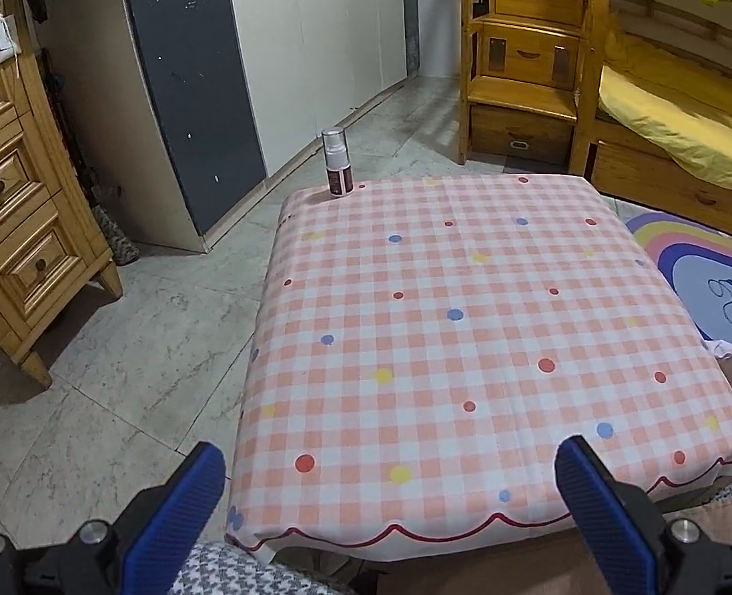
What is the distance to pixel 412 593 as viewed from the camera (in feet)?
1.150

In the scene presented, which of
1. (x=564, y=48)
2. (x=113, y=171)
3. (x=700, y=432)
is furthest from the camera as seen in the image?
(x=564, y=48)

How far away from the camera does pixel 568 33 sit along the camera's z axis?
1282 mm

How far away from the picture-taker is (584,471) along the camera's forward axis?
0.277ft

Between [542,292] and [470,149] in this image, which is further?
[470,149]

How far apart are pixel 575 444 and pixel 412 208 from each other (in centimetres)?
46.2

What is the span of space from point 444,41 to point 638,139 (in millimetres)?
1817

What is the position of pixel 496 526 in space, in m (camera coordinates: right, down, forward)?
(0.090, 0.158, 0.242)

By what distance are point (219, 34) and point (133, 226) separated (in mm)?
721

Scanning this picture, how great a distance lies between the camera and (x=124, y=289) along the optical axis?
3.908ft

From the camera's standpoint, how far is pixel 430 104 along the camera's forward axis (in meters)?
2.137

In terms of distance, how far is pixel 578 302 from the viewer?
0.381m

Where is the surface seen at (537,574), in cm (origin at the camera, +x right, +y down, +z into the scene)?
(17.1, 27.7, 31.9)

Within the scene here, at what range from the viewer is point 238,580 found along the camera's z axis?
0.719 feet

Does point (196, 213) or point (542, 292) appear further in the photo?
point (196, 213)

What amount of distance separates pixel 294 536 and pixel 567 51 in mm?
1827

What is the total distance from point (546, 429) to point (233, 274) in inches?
41.25

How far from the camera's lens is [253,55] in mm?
1178

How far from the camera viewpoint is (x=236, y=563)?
23.3 cm

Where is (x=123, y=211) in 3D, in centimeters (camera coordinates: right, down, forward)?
(-85.7, -31.8, 125.1)

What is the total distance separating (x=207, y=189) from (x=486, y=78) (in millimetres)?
1224

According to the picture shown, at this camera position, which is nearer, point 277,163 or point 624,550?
point 624,550

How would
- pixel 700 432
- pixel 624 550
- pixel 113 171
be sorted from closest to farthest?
pixel 624 550, pixel 700 432, pixel 113 171
